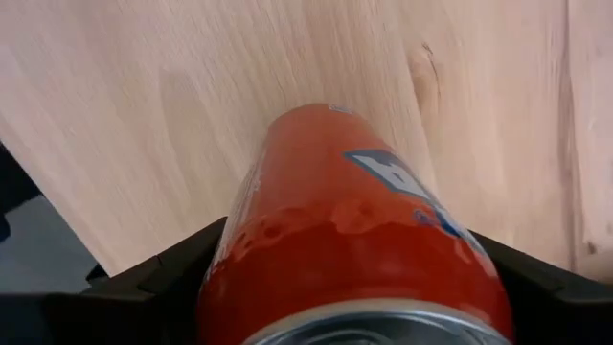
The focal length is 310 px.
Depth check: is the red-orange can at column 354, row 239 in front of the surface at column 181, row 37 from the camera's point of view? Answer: yes
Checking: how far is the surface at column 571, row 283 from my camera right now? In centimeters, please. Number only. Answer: 6.0
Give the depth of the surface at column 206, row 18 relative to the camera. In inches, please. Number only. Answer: 5.0
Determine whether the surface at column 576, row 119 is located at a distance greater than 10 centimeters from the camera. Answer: yes
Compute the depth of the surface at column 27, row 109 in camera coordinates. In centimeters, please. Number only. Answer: 14.2
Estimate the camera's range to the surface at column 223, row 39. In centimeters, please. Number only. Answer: 13.1
